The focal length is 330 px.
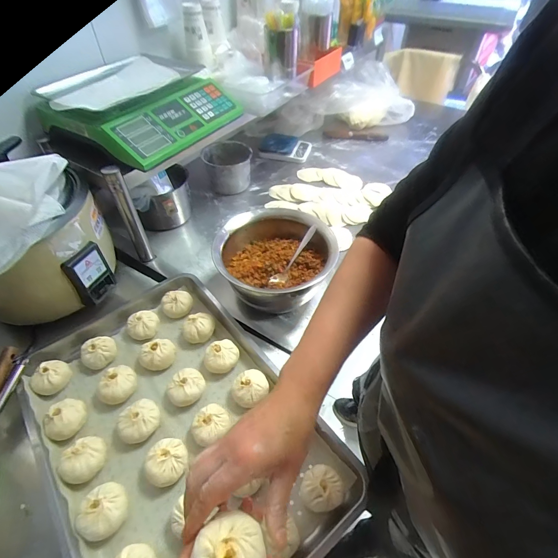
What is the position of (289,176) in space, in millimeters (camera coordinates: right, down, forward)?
(37, -359, 1172)

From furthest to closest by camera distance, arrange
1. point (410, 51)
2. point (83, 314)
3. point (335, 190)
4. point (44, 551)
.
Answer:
point (410, 51) > point (335, 190) > point (83, 314) > point (44, 551)

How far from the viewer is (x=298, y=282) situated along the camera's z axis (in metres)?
0.72

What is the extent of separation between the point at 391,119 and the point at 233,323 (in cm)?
120.8

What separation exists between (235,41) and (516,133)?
1167 mm

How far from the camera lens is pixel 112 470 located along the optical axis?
55.4 cm

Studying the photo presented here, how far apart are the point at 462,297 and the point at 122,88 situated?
96.1 centimetres

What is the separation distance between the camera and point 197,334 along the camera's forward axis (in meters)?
0.68

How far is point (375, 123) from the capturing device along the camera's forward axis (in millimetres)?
1411

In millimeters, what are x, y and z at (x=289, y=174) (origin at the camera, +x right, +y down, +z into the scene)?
(35, -369, 1176)

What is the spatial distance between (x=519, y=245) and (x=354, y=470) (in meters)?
0.46

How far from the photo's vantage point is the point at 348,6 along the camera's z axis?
1413mm

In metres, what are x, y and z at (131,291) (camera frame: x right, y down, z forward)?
(-0.374, 0.033, 0.847)

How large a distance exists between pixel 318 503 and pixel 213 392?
0.26 m

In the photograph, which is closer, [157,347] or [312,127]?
[157,347]

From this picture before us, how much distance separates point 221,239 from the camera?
731 millimetres

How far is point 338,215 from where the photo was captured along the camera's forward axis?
978mm

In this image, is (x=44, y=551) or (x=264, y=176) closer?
(x=44, y=551)

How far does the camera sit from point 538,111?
18.5 centimetres

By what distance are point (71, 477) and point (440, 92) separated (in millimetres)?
2062

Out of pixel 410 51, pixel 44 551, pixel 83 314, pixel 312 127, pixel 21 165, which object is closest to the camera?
pixel 44 551

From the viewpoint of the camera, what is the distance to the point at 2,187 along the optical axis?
1.766 feet
